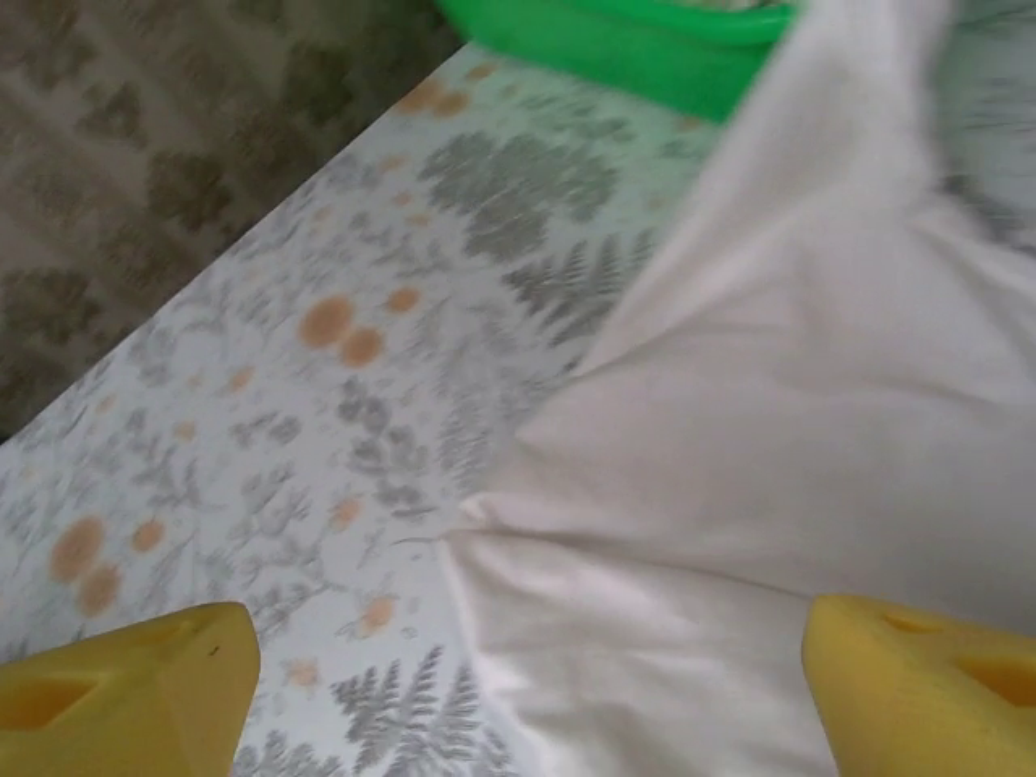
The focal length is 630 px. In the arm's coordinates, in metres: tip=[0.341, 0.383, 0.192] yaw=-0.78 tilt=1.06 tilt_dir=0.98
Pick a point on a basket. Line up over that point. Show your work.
Basket: at (648, 49)
Spot straight below the gripper: (666, 723)
Gap right in the image ≈ 0.041 m, after correcting for the viewing angle (in raw pixels, the point is left of the landing spot)
Gap up in the image ≈ 0.324 m
Image right, in the arm's axes = (cos(yaw), sin(yaw)) = (cos(-0.78), sin(-0.78)) = (0.711, -0.703)
Image up, in the arm's axes = (-sin(yaw), cos(yaw)) = (0.703, 0.711)
Move = gap right × image right + gap up × image up = 0.041 × (0.711, -0.703) + 0.324 × (0.703, 0.711) = (0.257, 0.202) m
Target = tip + move = (0.341, 0.383) + (0.257, 0.202) = (0.598, 0.585) m
Length of the move = √(0.257² + 0.202²) = 0.327 m
Lined up to begin with (within 0.02 m)? 0.327 ≥ 0.02, so no
